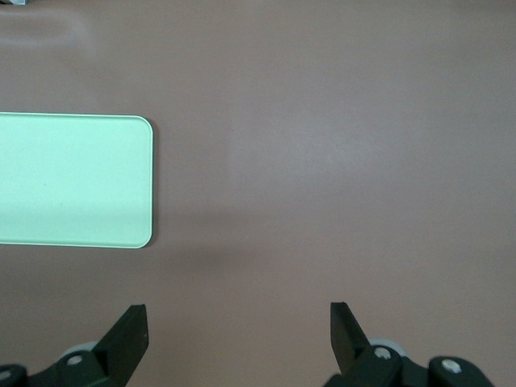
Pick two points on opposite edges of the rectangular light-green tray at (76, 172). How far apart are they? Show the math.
True span ~ 26.4 cm
Opposite edges: (74, 245), (77, 115)
Span in pixels = sqrt((77 - 74)**2 + (245 - 115)**2) = 130 px
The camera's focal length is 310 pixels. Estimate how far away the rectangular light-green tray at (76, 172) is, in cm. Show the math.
Depth = focal length * true span / span in pixels = 310 * 26.4 / 130 = 63.0 cm
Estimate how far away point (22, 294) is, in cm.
65.1
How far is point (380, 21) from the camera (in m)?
0.60
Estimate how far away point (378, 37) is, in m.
0.60
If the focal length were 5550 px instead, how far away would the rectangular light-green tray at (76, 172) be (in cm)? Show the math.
Depth = focal length * true span / span in pixels = 5550 * 26.4 / 130 = 1127.1 cm
